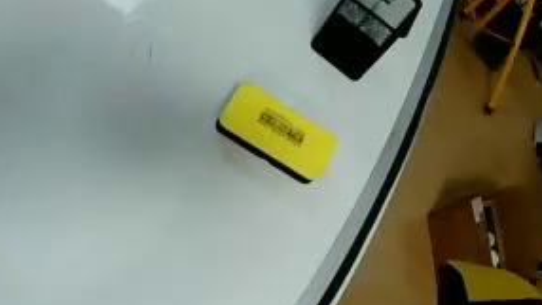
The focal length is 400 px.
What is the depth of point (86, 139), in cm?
35.0
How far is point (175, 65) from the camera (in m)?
0.404
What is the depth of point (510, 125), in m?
1.526
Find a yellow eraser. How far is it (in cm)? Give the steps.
Location: (254, 120)
Edges: (229, 103), (327, 164)
Apparent span = sqrt((327 - 229)**2 + (164 - 103)**2) = 115 px
Physical span ~ 10.8 cm
Depth = focal length * physical span / apparent span = 400 * 10.8 / 115 = 37.6 cm
